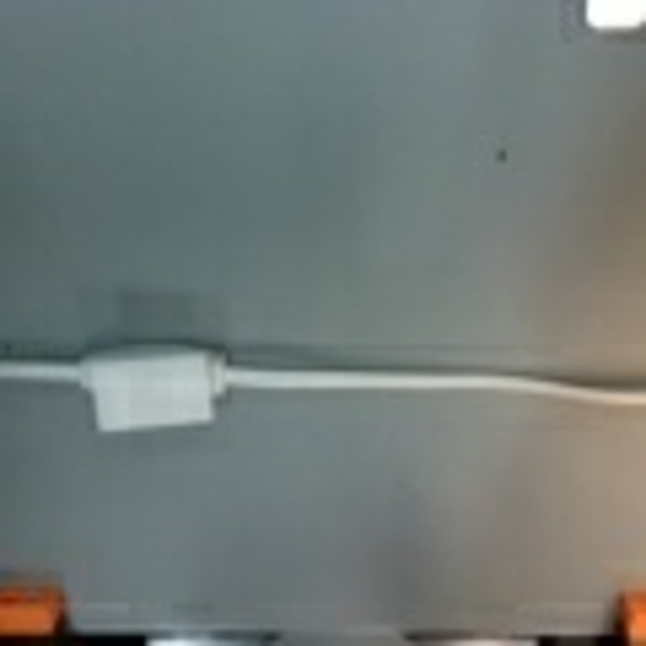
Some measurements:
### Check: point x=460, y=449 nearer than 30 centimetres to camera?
nope

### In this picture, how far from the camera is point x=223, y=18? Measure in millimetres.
Estimated at 294 millimetres.

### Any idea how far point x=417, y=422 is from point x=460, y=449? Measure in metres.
I'd say 0.023 metres.

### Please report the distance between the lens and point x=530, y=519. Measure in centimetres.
36.9 centimetres or so.

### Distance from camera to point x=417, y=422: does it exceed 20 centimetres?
yep

